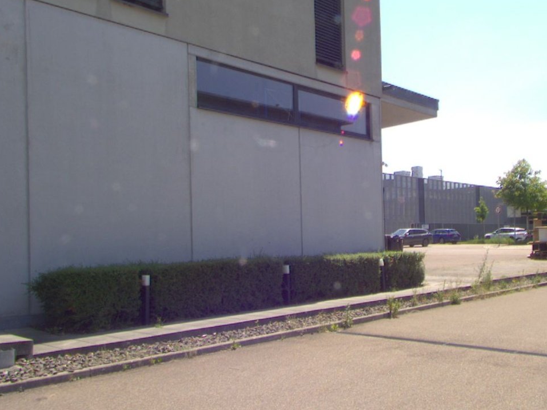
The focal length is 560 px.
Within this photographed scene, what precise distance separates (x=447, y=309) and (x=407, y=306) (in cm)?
79

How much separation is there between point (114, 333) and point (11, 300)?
1.95m

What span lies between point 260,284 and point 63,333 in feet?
11.4

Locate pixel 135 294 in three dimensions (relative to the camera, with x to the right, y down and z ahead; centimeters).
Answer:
(-204, 128, 849)

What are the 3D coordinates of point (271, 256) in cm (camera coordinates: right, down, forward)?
(-2, 91, 1044)

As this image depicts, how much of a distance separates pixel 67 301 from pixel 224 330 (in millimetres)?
2197

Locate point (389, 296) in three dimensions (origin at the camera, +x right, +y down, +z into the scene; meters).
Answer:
(2.19, 1.65, 10.35)

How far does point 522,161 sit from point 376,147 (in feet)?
119

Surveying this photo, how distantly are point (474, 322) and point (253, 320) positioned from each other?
361 centimetres

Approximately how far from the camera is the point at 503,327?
841cm

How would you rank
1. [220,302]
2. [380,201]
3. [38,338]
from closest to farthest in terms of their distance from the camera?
[38,338], [220,302], [380,201]

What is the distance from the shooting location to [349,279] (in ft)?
38.4

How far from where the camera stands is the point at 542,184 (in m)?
45.4

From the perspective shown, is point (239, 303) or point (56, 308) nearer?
point (56, 308)

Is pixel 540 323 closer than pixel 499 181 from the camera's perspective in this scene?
Yes

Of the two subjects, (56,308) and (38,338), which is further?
(56,308)

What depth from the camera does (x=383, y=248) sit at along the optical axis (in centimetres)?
1453

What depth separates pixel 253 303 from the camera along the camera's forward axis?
9.99m

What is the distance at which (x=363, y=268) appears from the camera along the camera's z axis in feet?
39.5

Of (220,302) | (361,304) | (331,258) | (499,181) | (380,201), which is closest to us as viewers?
(220,302)

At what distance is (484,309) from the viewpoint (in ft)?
34.8

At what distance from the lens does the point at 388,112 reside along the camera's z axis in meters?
16.4

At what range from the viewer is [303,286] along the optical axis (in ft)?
35.4
